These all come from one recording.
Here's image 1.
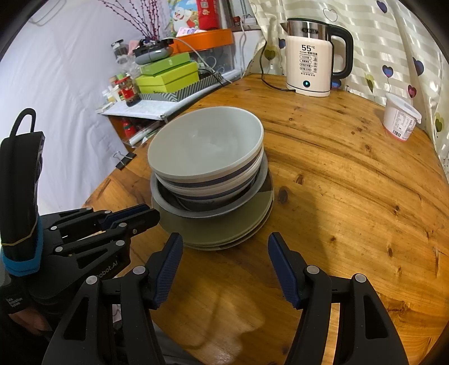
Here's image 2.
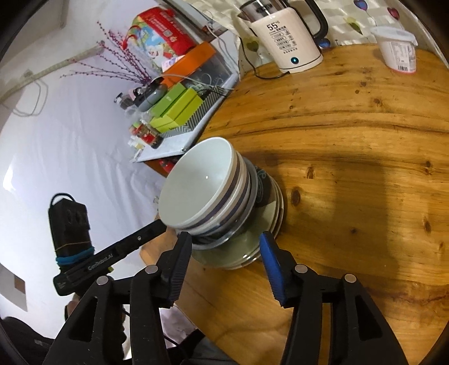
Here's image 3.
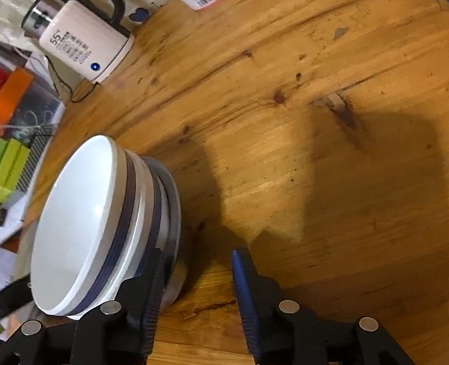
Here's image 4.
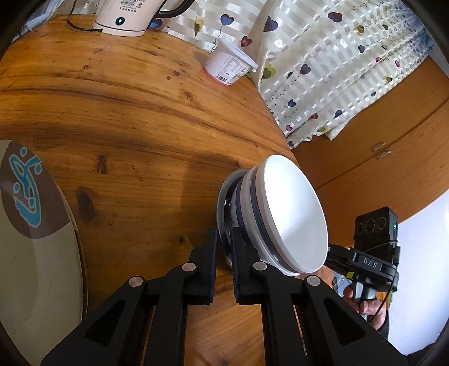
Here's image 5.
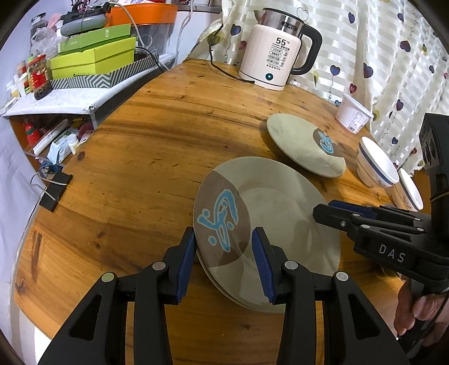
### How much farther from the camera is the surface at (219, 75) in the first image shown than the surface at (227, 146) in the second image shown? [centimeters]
38.3

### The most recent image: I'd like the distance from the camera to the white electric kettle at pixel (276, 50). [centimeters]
33.8

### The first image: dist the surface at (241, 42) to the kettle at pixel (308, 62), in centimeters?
42.5

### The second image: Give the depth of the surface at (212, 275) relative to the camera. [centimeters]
22.2

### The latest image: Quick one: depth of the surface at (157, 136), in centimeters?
21.0

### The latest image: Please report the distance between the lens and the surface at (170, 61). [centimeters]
51.5

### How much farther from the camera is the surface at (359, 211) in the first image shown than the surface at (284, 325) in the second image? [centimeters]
4.8

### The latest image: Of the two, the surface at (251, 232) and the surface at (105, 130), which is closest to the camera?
surface at (251, 232)

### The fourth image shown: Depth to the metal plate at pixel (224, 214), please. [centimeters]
14.0

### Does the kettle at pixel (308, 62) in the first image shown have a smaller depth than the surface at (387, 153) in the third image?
no

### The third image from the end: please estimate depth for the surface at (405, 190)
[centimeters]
10.9

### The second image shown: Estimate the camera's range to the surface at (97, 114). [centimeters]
82.4

